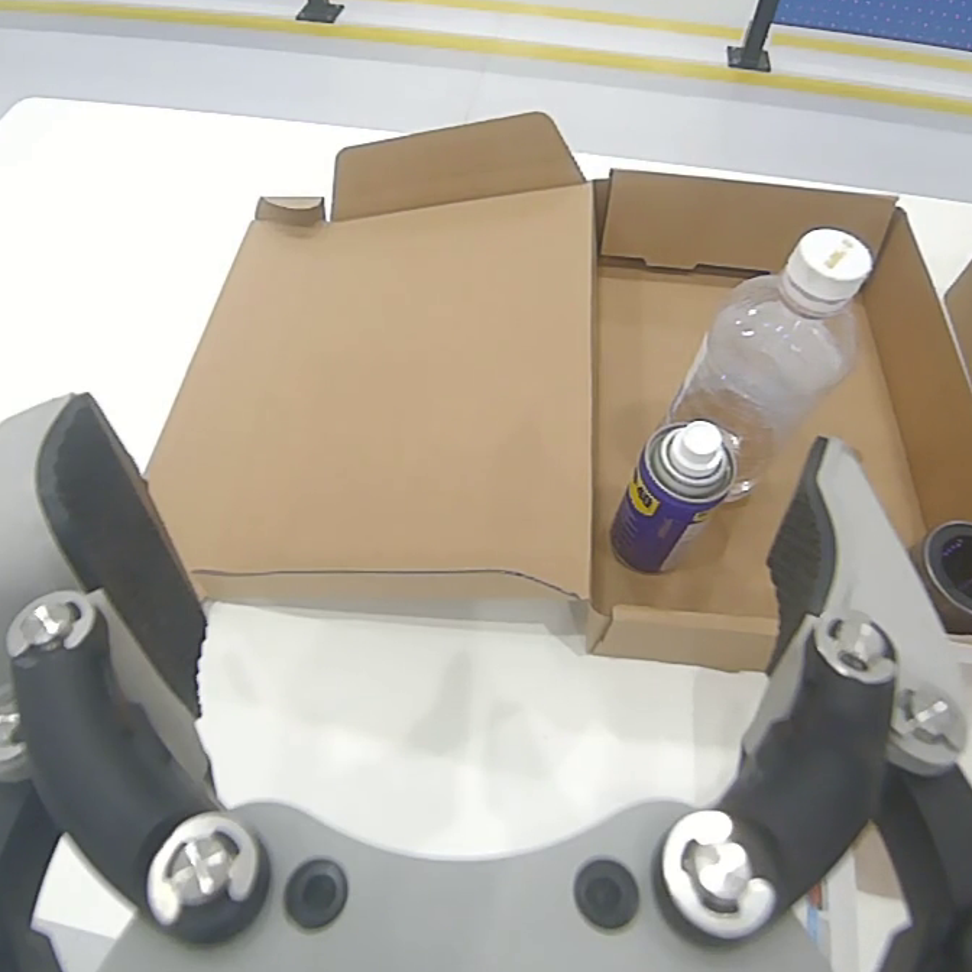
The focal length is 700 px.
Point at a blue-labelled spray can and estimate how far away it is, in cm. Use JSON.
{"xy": [683, 472], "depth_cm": 31.9}
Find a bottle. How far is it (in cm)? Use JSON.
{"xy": [780, 344], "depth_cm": 31.4}
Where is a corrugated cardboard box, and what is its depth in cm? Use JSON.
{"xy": [425, 388], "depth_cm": 42.2}
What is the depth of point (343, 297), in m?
0.49
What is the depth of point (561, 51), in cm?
227.6
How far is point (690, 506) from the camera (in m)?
0.33
